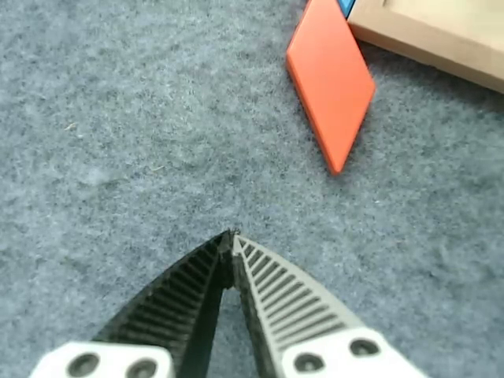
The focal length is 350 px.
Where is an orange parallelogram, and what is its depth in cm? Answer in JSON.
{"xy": [331, 79], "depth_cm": 12.8}
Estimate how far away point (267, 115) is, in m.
0.137
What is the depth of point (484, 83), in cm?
12.8
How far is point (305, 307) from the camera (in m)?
0.089
